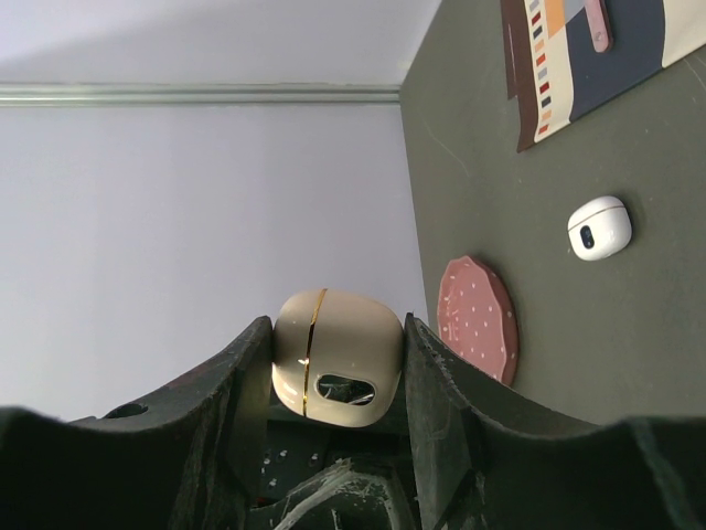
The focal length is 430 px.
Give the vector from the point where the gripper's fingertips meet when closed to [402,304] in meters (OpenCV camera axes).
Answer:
(0.099, 0.048, 0.684)

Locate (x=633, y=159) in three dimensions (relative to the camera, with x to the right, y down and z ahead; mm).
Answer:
(210, -82, 320)

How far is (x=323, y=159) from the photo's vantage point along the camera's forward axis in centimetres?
86.3

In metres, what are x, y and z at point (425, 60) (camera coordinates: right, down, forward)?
(0.121, -0.347, 0.715)

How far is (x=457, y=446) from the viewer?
7.6cm

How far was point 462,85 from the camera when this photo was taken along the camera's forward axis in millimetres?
589

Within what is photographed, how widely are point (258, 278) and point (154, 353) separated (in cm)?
22.1

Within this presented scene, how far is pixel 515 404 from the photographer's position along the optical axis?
7.8cm

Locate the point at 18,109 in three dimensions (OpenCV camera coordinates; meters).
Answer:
(-0.621, -0.294, 0.793)

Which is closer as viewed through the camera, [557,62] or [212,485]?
[212,485]

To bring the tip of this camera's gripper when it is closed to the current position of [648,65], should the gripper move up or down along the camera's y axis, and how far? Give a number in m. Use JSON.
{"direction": "up", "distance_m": 0.162}

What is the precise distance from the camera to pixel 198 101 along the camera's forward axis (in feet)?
2.74

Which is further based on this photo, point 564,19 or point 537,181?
point 537,181

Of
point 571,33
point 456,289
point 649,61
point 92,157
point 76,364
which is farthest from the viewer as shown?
point 92,157

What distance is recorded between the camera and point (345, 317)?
5.49 inches

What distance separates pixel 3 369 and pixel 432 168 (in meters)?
0.79

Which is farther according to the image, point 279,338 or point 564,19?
point 564,19

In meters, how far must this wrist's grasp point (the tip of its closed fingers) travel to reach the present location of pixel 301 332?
0.02

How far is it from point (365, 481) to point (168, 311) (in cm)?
71.1

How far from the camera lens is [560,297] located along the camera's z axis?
0.41 m

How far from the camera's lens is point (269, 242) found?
2.680 ft

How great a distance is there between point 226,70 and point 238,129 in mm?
108

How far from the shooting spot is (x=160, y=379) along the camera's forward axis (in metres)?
0.74

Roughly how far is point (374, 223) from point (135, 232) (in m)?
0.45

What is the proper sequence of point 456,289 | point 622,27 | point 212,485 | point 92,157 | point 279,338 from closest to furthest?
1. point 212,485
2. point 279,338
3. point 622,27
4. point 456,289
5. point 92,157

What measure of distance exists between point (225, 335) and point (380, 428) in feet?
2.00

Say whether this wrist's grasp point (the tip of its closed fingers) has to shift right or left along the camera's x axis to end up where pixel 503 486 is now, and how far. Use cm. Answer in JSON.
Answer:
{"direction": "right", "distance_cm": 2.3}
